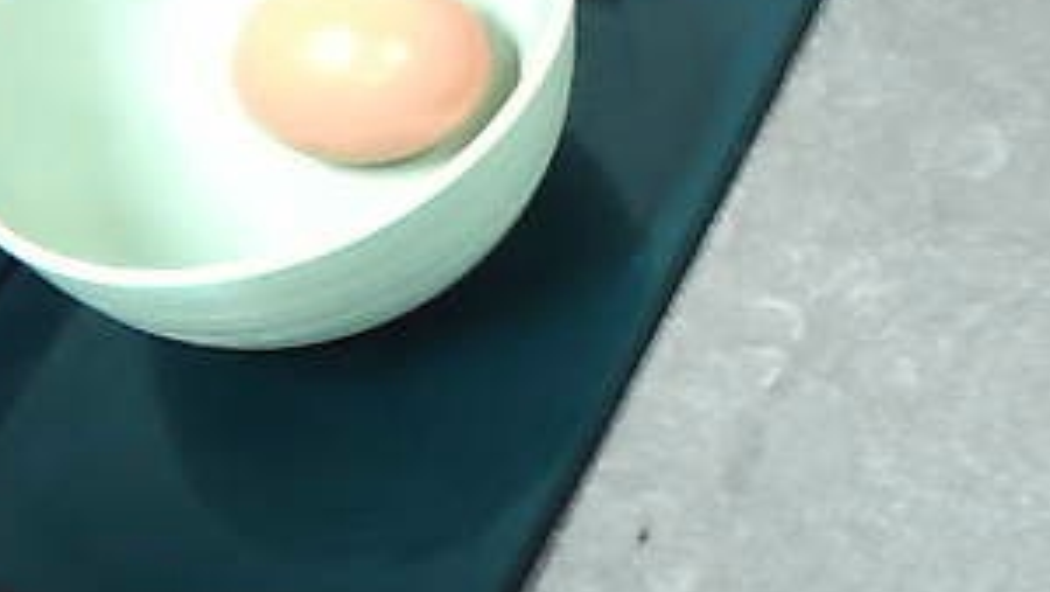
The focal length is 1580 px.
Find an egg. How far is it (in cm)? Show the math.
Pixel: (362, 64)
Endpoints: (232, 64), (502, 64)
Size in the image = 502 - 232 = 270 px
Actual size ~ 6.0 cm
Depth = focal length * actual size / size in the image = 1580 * 6.0 / 270 = 35.1 cm
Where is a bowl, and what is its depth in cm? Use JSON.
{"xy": [96, 145], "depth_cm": 34.8}
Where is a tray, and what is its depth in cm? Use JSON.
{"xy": [267, 555], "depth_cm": 32.4}
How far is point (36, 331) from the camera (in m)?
0.37
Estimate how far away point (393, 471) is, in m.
0.33
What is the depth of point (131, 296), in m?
0.29
